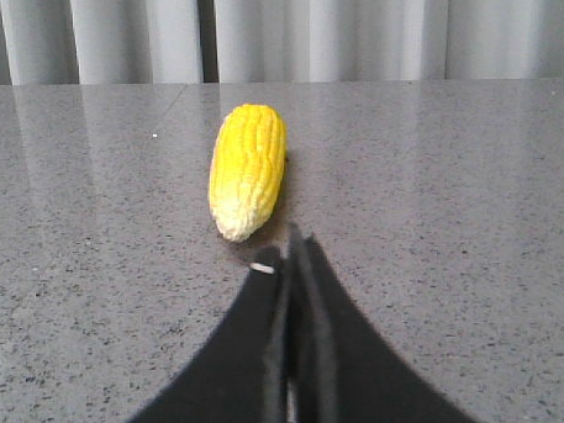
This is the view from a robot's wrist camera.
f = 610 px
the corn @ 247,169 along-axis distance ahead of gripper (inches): 9.4
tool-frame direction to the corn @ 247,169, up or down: down
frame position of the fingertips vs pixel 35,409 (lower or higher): higher
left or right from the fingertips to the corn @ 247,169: left
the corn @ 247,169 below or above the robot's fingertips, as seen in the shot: above
